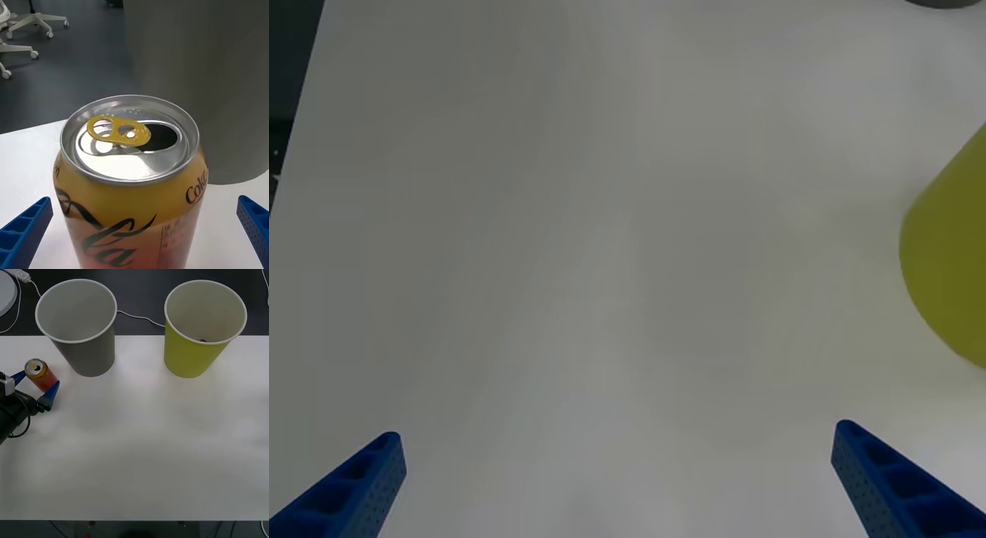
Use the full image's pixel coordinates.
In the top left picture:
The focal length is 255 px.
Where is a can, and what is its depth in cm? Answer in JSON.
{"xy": [131, 207], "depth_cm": 8.5}
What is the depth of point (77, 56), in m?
2.211
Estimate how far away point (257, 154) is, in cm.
22.5
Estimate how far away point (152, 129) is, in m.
0.107
